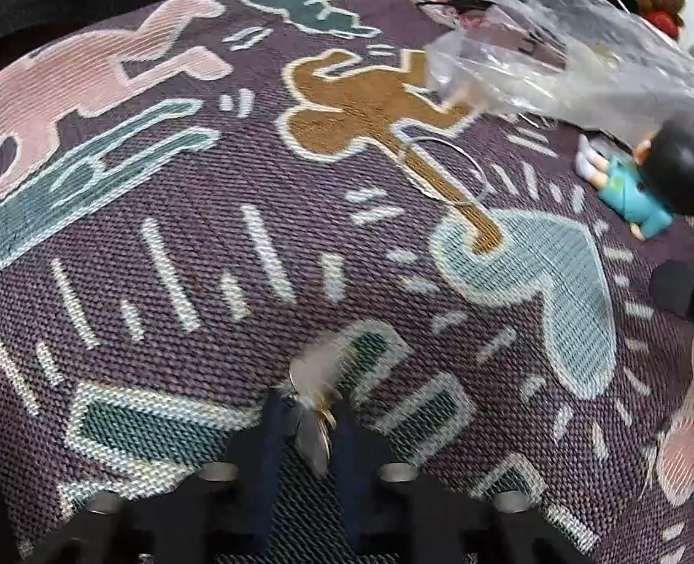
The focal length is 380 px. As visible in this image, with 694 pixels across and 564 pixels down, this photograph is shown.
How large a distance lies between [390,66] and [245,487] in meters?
0.278

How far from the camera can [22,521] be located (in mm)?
80

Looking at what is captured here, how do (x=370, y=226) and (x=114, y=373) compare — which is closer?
(x=114, y=373)

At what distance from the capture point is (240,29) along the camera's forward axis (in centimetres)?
25.2

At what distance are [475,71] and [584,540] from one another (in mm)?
252

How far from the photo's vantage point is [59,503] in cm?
8.9

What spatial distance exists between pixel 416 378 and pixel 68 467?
5.35 inches

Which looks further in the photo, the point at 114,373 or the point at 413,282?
the point at 413,282

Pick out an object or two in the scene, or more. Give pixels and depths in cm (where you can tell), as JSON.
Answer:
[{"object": "crumpled clear plastic bag", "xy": [566, 59]}, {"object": "purple woven cloth", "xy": [191, 219], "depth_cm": 15.7}, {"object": "butterfly brooch", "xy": [314, 397], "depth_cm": 12.3}, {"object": "black-haired figurine", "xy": [664, 176]}]

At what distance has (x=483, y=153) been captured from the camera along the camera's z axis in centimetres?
21.1

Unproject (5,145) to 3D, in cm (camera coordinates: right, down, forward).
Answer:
(-23.5, -10.3, 17.1)

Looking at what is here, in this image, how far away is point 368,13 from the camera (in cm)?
30.0

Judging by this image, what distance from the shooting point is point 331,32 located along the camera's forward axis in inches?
10.62

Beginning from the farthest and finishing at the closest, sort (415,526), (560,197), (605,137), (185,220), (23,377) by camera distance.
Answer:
(605,137) > (560,197) > (185,220) > (23,377) > (415,526)

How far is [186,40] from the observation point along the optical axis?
23.6 centimetres

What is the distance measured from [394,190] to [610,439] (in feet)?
0.526

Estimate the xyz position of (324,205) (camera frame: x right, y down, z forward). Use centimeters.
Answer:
(-1.0, -3.5, 17.1)

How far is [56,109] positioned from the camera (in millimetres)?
191
